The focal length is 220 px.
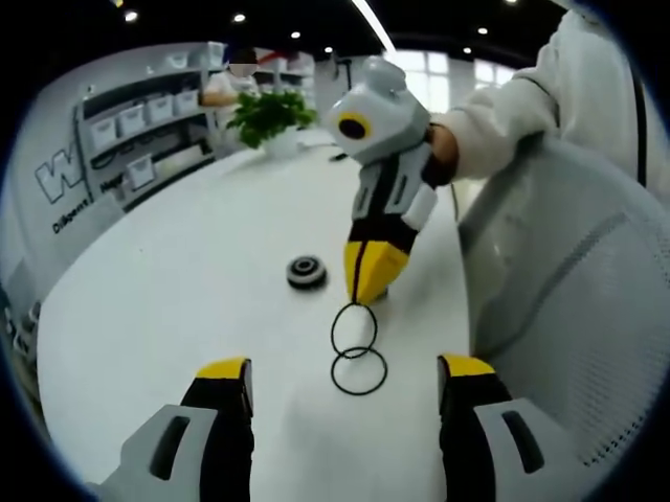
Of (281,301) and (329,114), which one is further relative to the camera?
(281,301)

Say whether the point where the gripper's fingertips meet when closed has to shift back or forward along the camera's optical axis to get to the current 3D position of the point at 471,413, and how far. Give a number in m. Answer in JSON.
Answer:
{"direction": "back", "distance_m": 0.062}

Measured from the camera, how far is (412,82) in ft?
11.535

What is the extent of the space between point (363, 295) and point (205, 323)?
0.570 ft

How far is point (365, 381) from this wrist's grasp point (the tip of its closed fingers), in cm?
5.5

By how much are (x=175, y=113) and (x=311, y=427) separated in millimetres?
2507

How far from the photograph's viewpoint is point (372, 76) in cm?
12.8

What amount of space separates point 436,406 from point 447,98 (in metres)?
5.355

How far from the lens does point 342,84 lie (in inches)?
143.65

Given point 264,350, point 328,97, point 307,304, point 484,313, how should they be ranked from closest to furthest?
point 264,350
point 307,304
point 484,313
point 328,97

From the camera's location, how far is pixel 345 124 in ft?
0.504

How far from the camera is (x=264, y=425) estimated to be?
0.405 feet

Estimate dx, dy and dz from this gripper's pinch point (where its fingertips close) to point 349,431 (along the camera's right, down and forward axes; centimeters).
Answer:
(0.2, 6.3, 0.5)

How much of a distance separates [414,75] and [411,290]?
527.0cm

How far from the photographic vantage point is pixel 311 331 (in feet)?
0.635

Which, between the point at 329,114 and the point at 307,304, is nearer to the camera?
the point at 329,114

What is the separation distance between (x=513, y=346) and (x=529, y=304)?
47mm

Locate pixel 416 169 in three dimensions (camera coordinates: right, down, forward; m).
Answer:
(0.055, -0.065, 0.150)

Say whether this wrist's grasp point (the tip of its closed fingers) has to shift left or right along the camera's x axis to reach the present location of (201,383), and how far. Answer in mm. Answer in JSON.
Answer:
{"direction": "left", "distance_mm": 65}

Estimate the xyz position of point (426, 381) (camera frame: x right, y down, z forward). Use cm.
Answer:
(6.6, 9.7, 14.6)

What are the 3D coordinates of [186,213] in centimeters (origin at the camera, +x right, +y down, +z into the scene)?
(-39.2, -10.9, 45.8)

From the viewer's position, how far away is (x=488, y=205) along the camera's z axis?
10.93 inches

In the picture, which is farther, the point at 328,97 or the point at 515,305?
the point at 328,97

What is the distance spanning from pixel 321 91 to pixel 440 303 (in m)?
5.173

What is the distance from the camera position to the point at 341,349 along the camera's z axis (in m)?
0.177

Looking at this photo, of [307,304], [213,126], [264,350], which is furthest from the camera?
[213,126]

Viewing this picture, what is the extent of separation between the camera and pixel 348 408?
136 mm
